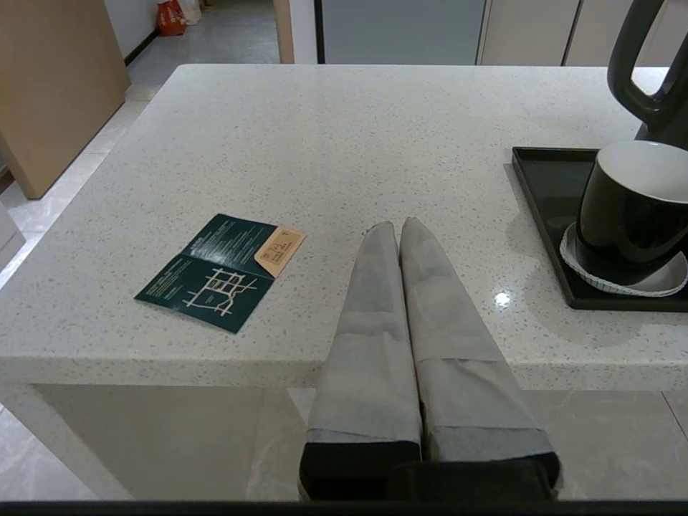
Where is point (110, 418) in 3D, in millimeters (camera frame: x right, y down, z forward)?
(-233, 161, 461)

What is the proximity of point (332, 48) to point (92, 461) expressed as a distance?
1729 mm

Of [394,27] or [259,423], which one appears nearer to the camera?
[259,423]

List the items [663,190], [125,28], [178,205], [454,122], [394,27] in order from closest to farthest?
[663,190] < [178,205] < [454,122] < [394,27] < [125,28]

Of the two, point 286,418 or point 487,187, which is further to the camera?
point 286,418

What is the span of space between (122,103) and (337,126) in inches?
101.71

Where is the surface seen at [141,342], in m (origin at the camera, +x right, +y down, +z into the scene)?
(-0.158, 0.066, 0.363)

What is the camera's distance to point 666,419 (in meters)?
1.143

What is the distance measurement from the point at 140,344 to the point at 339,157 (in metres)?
0.315

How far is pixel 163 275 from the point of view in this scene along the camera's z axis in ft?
1.344

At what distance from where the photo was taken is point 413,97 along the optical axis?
2.259 feet

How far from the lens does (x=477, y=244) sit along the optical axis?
443 millimetres

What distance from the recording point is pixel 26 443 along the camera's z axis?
3.825 feet

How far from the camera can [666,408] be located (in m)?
1.163

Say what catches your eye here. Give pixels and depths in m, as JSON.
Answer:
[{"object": "cup", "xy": [641, 208], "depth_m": 0.328}]

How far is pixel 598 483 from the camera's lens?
1047 mm

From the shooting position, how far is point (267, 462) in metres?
1.103

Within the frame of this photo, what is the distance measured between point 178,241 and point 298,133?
0.240 metres
